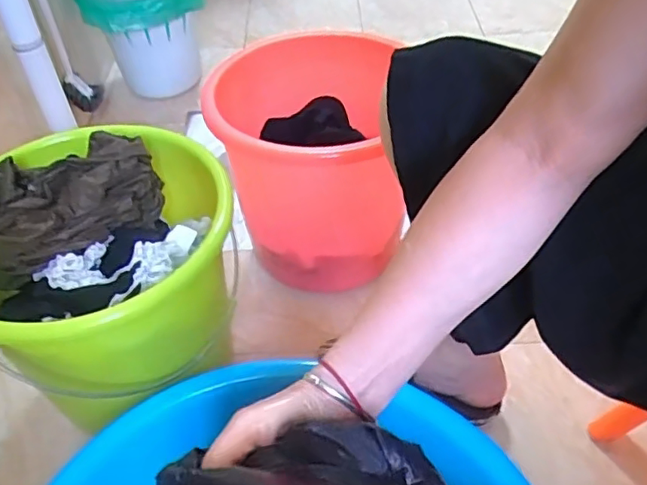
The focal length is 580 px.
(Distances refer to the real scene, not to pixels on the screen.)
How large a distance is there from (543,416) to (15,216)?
0.668 m

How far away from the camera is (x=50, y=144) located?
2.309 ft

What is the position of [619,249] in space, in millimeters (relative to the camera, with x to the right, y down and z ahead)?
(222, 5, 442)

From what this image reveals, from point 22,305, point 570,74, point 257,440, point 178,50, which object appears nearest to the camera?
point 570,74

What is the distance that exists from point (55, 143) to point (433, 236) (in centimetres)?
52.2

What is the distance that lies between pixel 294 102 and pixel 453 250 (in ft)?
1.963

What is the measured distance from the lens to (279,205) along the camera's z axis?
2.424 ft

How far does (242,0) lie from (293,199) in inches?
38.69

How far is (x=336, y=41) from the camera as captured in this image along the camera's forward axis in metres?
0.877

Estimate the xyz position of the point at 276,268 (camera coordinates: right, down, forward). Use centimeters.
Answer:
(-7.0, 3.9, 87.6)

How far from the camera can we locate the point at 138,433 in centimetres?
59.9

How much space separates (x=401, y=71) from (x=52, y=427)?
635 mm

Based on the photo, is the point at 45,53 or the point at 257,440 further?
the point at 45,53

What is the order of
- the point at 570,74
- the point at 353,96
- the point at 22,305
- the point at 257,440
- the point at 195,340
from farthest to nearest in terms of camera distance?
the point at 353,96 > the point at 195,340 > the point at 22,305 > the point at 257,440 > the point at 570,74

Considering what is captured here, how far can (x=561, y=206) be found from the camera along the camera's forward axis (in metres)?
0.393

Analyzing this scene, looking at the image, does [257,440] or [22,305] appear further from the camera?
[22,305]

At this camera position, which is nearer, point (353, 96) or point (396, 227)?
point (396, 227)

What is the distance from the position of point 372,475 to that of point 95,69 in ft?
4.254

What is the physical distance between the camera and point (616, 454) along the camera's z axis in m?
0.718

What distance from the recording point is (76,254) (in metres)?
0.594

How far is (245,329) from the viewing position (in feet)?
2.909

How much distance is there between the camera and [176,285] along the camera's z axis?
0.546 meters

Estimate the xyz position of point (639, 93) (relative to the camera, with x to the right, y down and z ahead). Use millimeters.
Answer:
(170, -80, 316)
